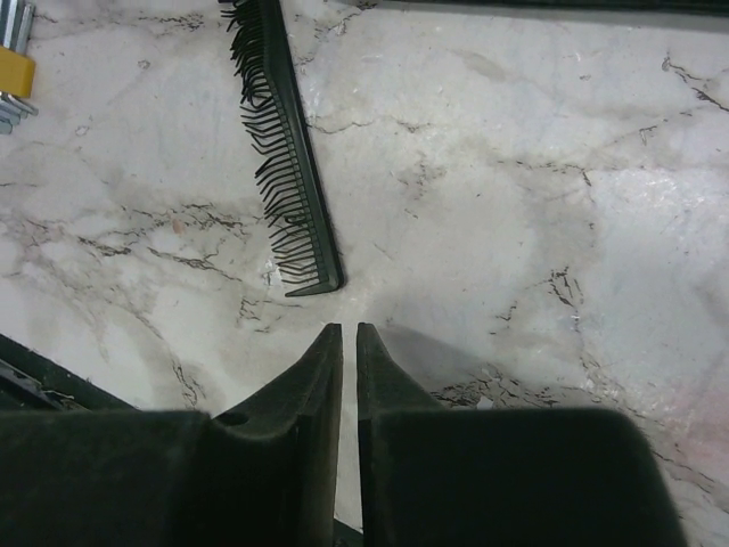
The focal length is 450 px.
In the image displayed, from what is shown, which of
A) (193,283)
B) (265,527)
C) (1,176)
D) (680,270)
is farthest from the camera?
(1,176)

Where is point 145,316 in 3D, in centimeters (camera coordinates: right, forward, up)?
(-10.0, 20.0, -1.8)

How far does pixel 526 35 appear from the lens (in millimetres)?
142

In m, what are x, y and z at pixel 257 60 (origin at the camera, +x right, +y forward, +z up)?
(-0.041, 0.168, 0.081)

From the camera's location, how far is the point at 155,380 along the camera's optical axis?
8.00 inches

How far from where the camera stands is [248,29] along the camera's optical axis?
6.61 inches

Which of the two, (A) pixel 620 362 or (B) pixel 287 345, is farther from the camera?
(B) pixel 287 345

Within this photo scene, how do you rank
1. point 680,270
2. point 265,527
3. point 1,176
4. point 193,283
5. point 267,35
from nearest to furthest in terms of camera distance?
1. point 265,527
2. point 680,270
3. point 267,35
4. point 193,283
5. point 1,176

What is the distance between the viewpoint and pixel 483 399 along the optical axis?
6.32 inches

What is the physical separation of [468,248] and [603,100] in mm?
62

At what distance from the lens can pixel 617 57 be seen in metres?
0.14

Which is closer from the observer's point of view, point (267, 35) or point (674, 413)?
point (674, 413)

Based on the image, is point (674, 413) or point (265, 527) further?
point (674, 413)

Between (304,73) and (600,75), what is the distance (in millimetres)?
100

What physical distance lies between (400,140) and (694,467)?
14.5 cm

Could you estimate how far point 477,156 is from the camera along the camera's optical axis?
15.1 centimetres

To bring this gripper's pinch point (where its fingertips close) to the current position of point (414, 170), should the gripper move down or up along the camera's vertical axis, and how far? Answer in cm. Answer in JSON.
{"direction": "up", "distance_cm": 5.7}

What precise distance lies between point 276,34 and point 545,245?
0.403ft

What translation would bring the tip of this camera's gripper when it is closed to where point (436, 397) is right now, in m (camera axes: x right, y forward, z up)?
(0.032, 0.016, -0.025)

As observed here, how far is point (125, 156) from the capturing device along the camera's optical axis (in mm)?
193

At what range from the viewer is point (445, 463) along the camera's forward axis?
0.103 feet

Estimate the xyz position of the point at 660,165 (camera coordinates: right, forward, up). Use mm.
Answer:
(90, 136, 34)

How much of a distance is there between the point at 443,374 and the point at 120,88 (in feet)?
0.59

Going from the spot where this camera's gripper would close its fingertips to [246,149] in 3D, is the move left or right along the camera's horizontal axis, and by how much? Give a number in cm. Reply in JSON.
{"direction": "left", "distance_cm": 4.1}

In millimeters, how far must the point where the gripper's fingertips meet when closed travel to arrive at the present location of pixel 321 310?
29

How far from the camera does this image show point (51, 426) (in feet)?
0.11

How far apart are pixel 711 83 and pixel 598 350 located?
86 mm
